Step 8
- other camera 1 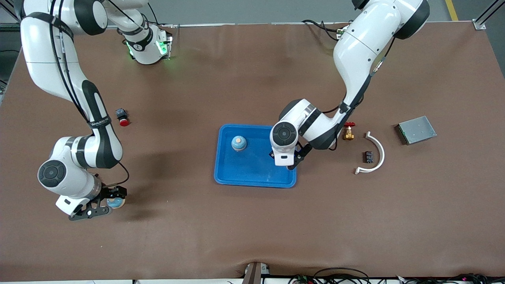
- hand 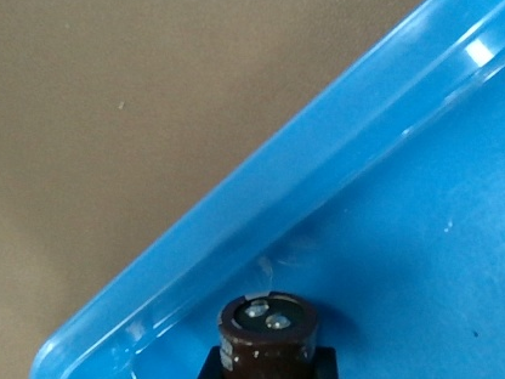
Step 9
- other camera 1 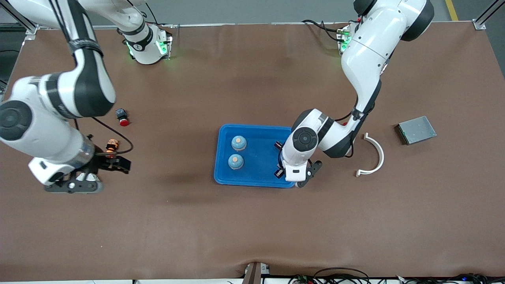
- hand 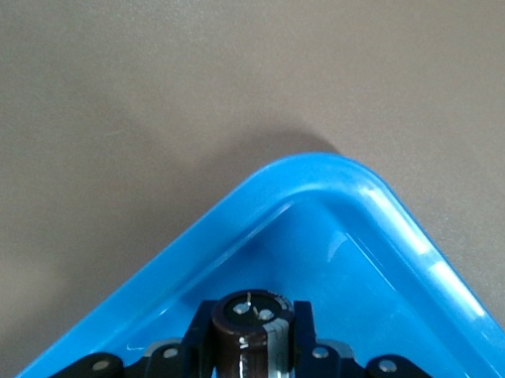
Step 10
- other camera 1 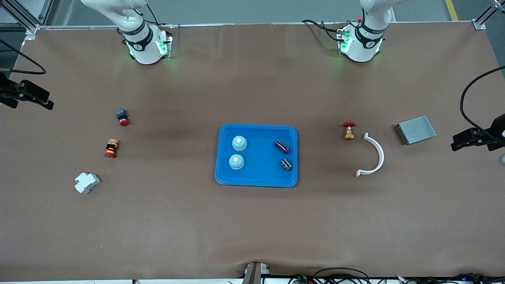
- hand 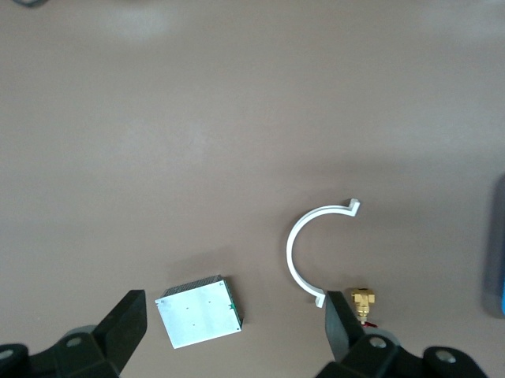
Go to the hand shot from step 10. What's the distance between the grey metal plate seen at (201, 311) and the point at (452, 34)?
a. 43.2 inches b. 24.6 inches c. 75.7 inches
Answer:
b. 24.6 inches
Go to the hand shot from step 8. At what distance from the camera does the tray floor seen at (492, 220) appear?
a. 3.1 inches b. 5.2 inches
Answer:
b. 5.2 inches
